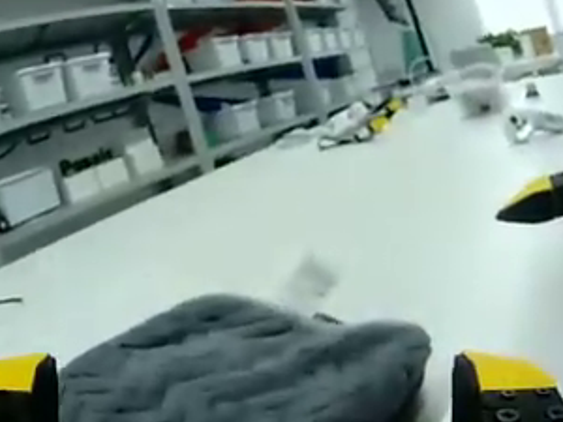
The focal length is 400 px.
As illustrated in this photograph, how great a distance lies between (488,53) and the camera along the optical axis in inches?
94.07

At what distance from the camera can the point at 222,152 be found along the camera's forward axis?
287.1cm

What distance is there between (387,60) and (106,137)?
390.1cm

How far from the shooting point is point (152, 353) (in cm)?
21.9

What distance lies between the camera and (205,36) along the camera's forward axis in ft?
10.854

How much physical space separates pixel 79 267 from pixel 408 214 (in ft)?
1.893

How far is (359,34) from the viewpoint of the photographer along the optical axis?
4.666 metres

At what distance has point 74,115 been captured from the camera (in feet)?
8.161

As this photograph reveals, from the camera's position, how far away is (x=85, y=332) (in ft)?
1.310

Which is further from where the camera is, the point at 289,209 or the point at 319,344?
the point at 289,209

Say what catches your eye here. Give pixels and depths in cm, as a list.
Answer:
- white table (434, 226): 43.2 cm
- small white tag (306, 278): 25.6 cm

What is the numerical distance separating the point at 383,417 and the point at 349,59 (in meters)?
4.879

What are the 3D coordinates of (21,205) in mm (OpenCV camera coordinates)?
(-1506, -12, 1961)

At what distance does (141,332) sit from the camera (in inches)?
9.23

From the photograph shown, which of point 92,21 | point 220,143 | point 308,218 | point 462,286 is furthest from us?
point 220,143

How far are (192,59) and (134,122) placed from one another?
69.9cm

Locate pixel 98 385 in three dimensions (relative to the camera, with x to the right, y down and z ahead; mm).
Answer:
(-100, 100, 191)

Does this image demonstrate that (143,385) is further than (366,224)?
No
